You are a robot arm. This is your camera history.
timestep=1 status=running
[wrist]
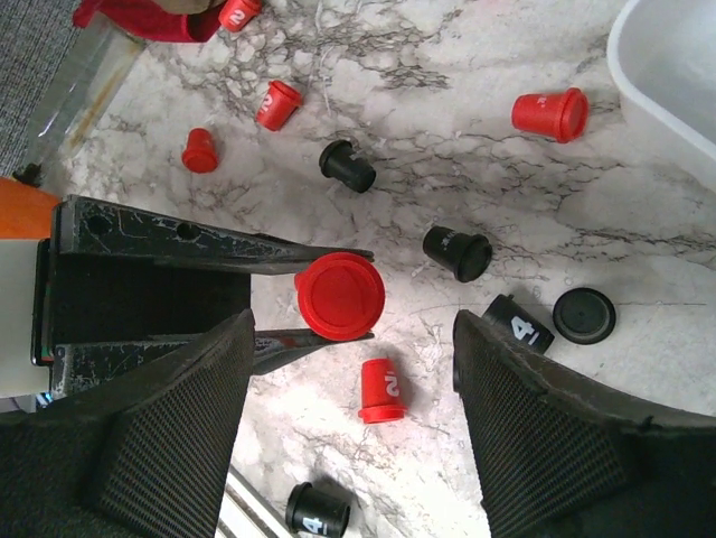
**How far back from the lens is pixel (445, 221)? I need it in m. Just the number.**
0.345

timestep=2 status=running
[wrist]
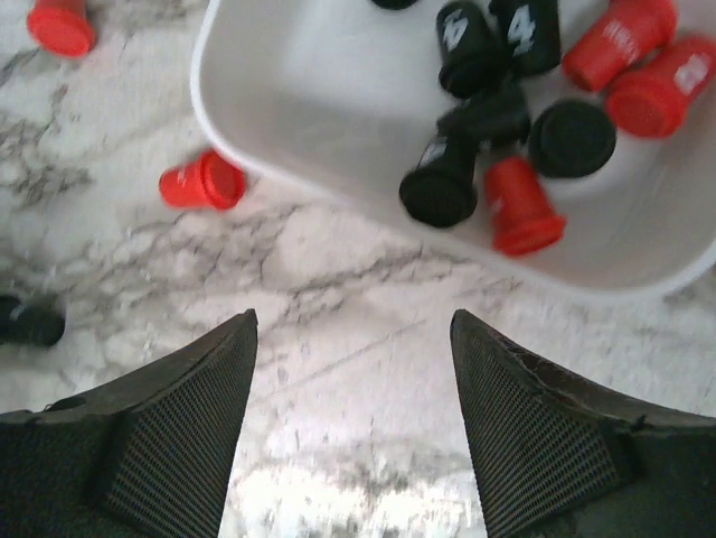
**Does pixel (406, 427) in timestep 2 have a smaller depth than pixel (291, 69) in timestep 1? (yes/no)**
yes

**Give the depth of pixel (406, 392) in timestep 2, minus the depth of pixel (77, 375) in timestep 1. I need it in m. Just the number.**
0.099

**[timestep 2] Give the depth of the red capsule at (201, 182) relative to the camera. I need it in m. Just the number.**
0.246

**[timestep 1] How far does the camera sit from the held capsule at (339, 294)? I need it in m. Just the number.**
0.180

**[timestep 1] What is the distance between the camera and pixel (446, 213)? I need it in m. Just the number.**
0.346

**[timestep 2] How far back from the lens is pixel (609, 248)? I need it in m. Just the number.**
0.225

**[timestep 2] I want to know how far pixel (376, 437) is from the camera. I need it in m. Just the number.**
0.257

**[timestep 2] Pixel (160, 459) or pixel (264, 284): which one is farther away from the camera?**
pixel (264, 284)

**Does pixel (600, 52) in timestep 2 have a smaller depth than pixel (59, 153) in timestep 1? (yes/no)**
yes

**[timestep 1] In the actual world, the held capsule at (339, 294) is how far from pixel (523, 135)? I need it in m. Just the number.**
0.229

